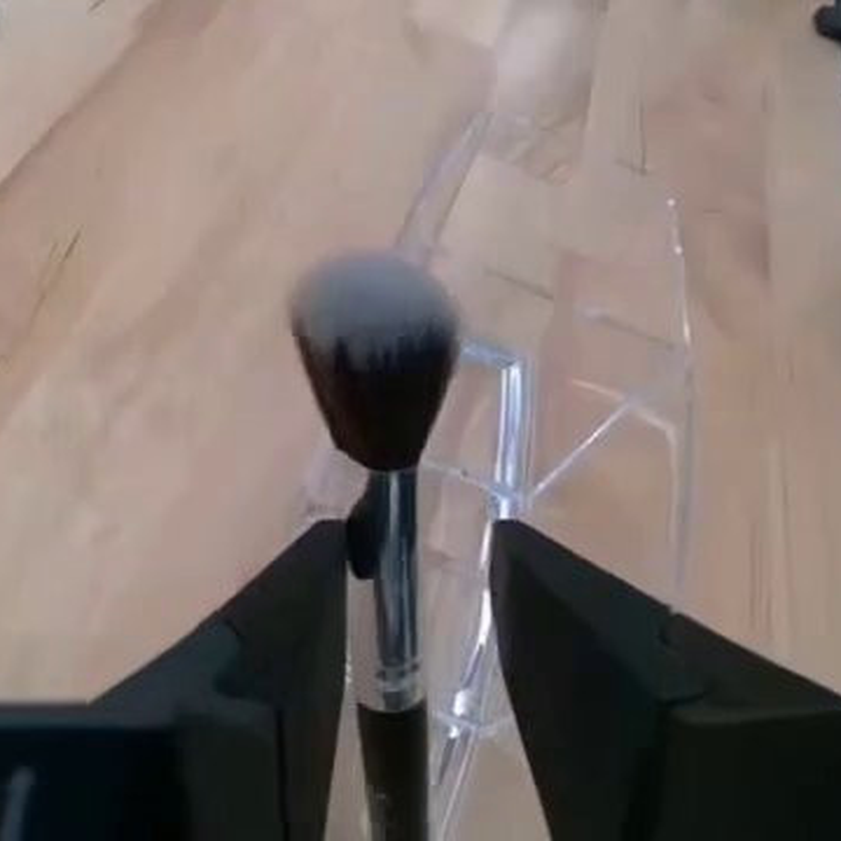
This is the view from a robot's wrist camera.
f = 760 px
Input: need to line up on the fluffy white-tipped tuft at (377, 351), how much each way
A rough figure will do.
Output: left 1 cm, then up 3 cm
